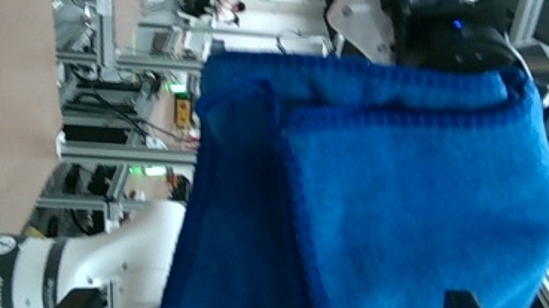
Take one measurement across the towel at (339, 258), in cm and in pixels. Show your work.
True size: about 13.0 cm
Endpoints: (177, 248), (544, 271)
Size in pixels = sqrt((544 - 177)^2 + (271 - 248)^2) = 368 px
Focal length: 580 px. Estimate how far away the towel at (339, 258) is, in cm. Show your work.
Depth = focal length * true size / size in pixels = 580 * 13.0 / 368 = 20.5 cm
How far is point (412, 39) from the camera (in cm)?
32.2
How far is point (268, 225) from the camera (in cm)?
19.0
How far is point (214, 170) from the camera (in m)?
0.19
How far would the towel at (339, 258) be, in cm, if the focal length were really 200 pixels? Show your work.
Depth = focal length * true size / size in pixels = 200 * 13.0 / 368 = 7.1 cm
